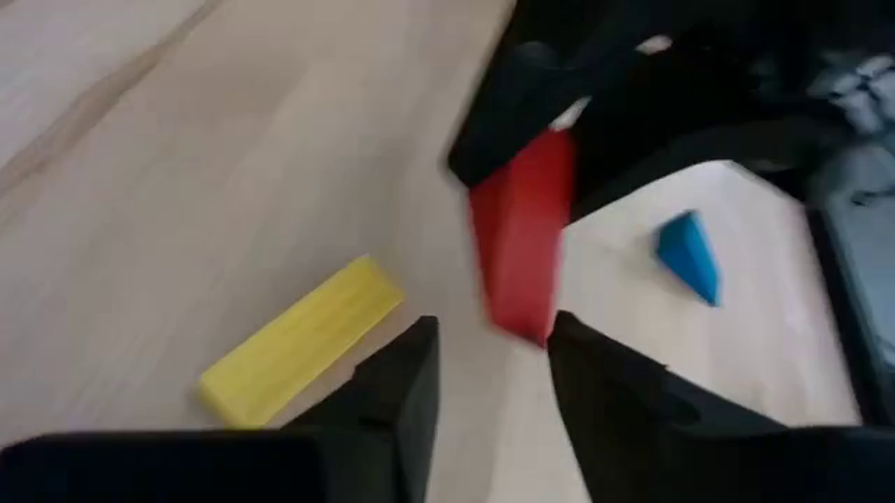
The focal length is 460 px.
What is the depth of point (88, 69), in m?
0.171
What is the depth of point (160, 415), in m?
0.137
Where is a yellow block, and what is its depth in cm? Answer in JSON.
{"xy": [262, 375], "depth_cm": 14.4}
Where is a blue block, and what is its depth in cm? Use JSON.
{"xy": [685, 252], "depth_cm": 28.1}
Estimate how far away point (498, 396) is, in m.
0.198
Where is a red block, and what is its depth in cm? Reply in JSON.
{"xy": [520, 201], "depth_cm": 11.3}
